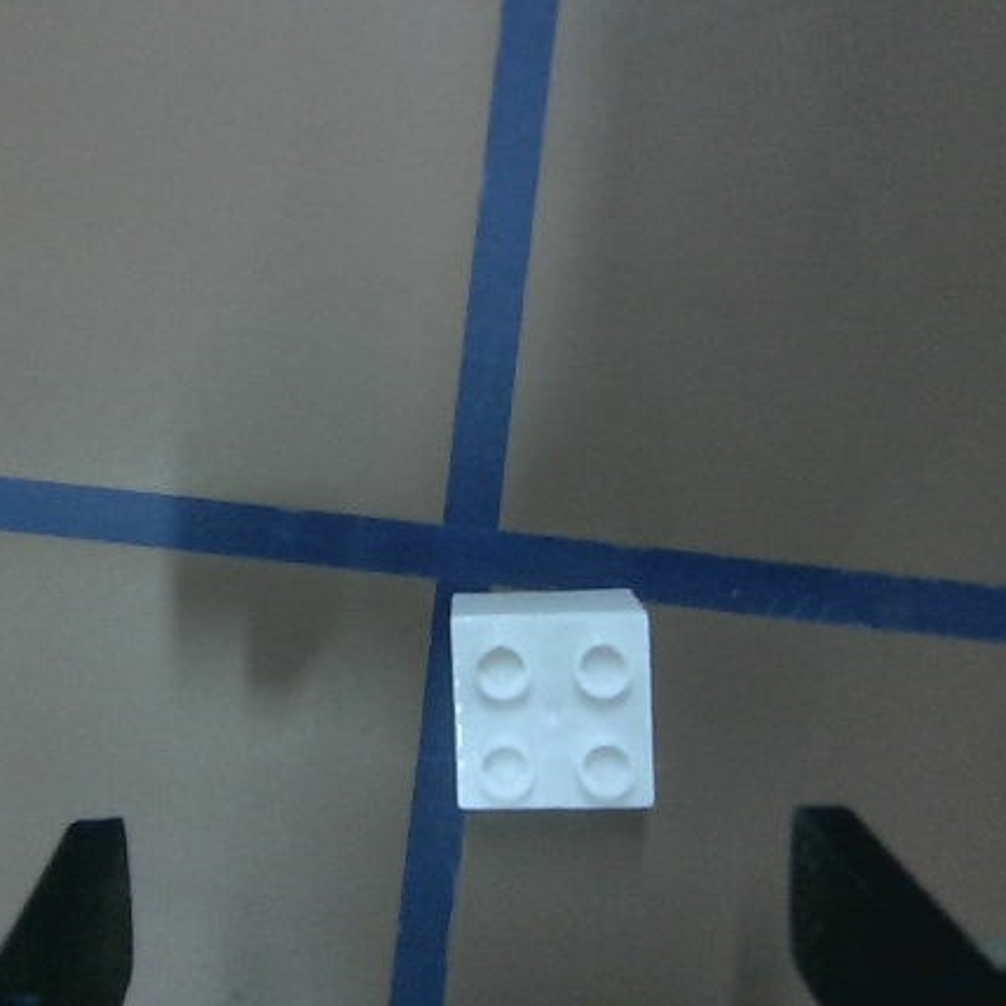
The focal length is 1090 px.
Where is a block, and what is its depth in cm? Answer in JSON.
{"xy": [552, 664], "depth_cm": 14.7}
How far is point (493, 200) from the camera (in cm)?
18.1
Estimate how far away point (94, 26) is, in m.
0.186
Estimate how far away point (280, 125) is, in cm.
18.4
